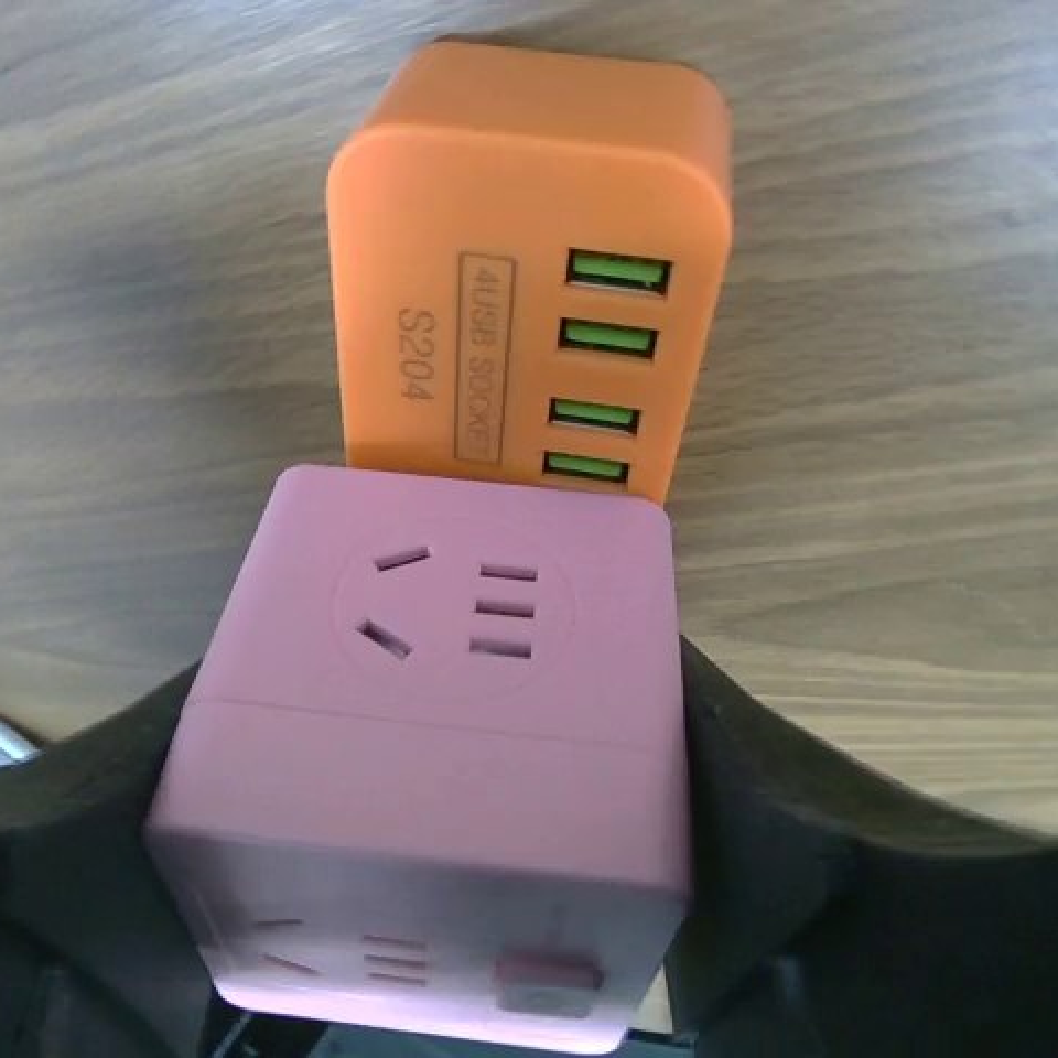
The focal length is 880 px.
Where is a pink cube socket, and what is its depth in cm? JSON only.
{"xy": [459, 596], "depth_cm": 11.2}
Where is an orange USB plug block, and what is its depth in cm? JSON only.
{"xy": [525, 199], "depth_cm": 9.9}
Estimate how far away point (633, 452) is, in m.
0.120
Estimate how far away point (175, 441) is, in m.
0.190
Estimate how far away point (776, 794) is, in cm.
7.7
